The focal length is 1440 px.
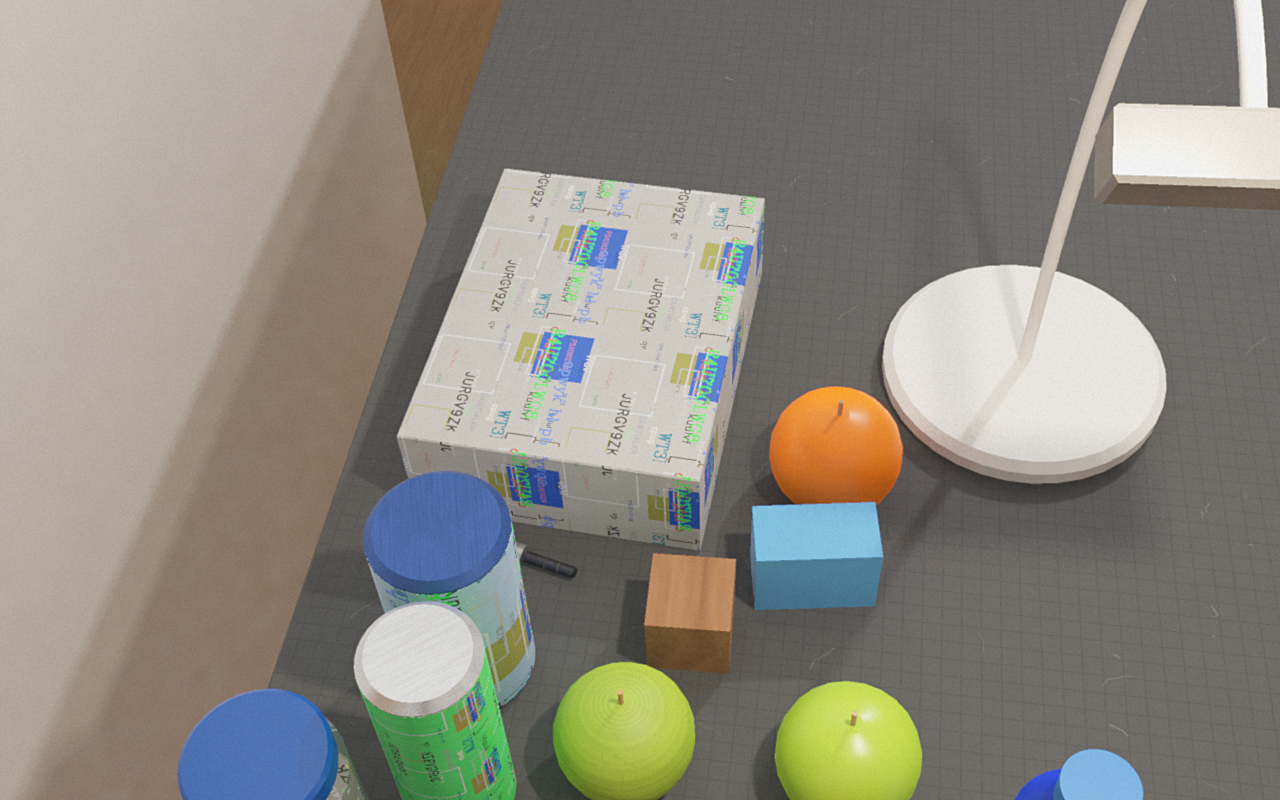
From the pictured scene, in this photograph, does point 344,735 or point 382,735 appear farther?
point 344,735

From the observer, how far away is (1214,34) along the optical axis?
3.398 feet

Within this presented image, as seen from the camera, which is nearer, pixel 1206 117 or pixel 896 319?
pixel 1206 117

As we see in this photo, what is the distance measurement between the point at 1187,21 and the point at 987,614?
0.54 m

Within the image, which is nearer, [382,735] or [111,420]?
[382,735]

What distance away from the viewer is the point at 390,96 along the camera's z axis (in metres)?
1.96

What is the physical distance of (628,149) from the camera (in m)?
0.98

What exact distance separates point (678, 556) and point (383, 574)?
160 mm

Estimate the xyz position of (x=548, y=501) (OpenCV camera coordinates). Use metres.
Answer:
(-0.048, 0.054, 0.764)

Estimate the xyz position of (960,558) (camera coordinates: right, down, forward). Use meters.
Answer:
(0.169, 0.084, 0.762)

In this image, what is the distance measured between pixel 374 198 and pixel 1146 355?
4.290ft

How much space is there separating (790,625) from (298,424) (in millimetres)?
1100

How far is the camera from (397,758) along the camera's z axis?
0.61 metres

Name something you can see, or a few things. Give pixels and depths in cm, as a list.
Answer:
- can (435, 704): 57.2 cm
- cube (690, 613): 69.9 cm

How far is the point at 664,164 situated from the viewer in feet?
3.18

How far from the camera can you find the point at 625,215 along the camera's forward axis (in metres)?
0.85

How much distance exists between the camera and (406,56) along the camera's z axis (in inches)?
99.76

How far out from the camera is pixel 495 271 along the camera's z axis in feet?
2.69
